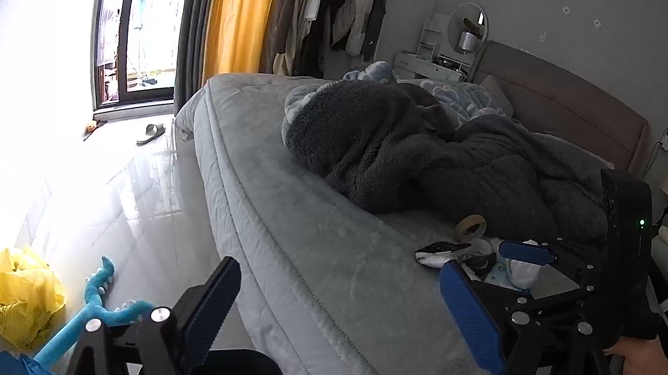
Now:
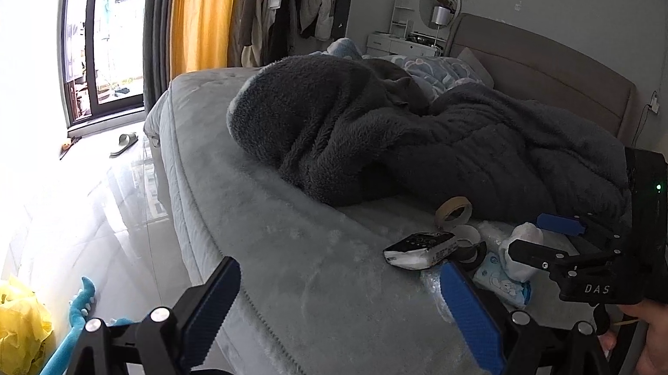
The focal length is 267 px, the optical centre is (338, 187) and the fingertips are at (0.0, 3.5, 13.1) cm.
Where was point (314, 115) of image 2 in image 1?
[364, 134]
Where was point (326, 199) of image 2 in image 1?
[368, 206]
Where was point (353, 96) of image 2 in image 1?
[397, 121]
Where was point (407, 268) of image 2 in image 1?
[434, 267]
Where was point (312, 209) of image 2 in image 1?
[356, 214]
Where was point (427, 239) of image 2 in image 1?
[450, 246]
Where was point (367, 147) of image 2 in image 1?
[408, 166]
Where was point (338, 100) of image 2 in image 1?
[384, 124]
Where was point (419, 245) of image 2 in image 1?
[443, 249]
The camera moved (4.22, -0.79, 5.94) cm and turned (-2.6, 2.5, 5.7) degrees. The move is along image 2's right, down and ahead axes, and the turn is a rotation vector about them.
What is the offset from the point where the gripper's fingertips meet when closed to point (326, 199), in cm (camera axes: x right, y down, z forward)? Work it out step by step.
In image 1: (368, 206)
Lens distortion: small
Corrected for the turn = (368, 206) rotated by (2.6, -2.5, -5.7) degrees = (357, 191)
Disparity in x = 357 - 326 = 31 px
Pixels from centre = 357 - 338 = 19 px
Depth = (focal length × move right - pixels from centre × move ahead) / disparity = (267 × 4.22 - 19 × 5.94) / 31 = (1126.74 - 112.86) / 31 = 1013.88 / 31 = 32.7 cm
Right of the camera = (x - centre x) × depth / focal length = (326 - 338) × 32.7 / 267 = -1.5 cm
Down from the camera = (y - centre y) × depth / focal length = (199 - 187) × 32.7 / 267 = 1.5 cm
From the fingertips = (right, down, depth) - fingertips = (-1.5, 1.5, 32.7) - (0.0, 3.5, 13.1) = (-1.5, -2.0, 19.6) cm
Between the fingers? no
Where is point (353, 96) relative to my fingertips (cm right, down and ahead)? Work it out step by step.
In image 1: (397, 121)
Lens distortion: too large to triangulate
Estimated depth ≈ 34.6 cm
Right of the camera ≈ 2.1 cm
Down from the camera ≈ -12.3 cm
From the fingertips = (right, down, depth) - fingertips = (2.1, -12.3, 34.6) - (0.0, 3.5, 13.1) = (2.1, -15.8, 21.5) cm
Between the fingers? no
